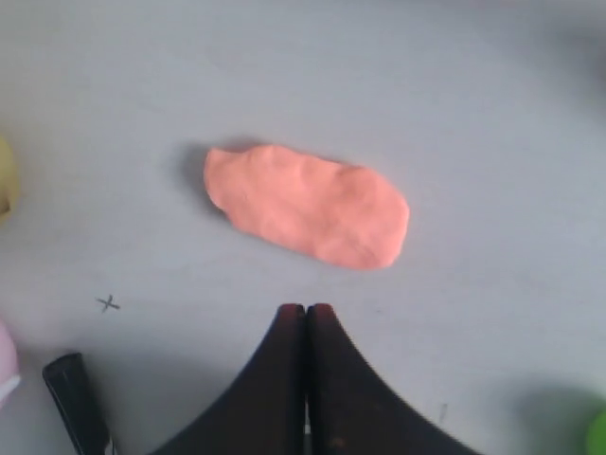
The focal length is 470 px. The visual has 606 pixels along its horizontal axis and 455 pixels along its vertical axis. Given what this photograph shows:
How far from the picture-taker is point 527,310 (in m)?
0.188

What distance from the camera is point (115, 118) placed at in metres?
0.182

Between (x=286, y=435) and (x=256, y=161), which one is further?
(x=256, y=161)

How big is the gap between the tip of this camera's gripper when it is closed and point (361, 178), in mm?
70

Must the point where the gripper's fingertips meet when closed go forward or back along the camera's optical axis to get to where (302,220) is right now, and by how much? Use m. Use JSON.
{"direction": "forward", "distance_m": 0.053}

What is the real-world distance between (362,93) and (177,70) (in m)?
0.070

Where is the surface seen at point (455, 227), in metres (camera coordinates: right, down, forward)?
(0.060, 0.007, 0.182)

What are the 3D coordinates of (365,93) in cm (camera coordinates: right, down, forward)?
(2.3, -4.3, 17.3)

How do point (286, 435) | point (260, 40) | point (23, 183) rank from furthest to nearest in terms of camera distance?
point (23, 183) → point (260, 40) → point (286, 435)

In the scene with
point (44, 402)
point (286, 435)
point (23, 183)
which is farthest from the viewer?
point (44, 402)

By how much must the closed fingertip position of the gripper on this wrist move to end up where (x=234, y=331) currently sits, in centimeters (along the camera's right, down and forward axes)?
(-3.0, 1.8, 8.0)

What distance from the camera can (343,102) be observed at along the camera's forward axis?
0.571 feet

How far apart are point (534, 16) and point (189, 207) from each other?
0.144 meters

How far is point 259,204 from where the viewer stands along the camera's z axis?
17.3 centimetres

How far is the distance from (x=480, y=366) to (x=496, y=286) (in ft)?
0.116

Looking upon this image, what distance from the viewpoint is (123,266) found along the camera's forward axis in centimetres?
19.7

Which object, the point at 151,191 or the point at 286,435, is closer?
the point at 286,435

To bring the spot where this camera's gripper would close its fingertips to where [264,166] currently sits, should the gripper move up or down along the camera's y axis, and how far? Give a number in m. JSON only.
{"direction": "up", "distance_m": 0.049}

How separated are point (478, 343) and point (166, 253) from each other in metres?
0.134

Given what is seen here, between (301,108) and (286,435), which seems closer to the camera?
(286,435)

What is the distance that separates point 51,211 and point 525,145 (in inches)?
7.38

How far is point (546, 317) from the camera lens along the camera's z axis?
7.38 inches

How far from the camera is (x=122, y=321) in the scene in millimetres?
203

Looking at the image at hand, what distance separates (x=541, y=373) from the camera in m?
0.193

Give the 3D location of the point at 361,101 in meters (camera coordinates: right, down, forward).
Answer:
(0.022, -0.040, 0.174)

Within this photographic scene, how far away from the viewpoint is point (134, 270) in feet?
0.645

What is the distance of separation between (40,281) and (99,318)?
0.030m
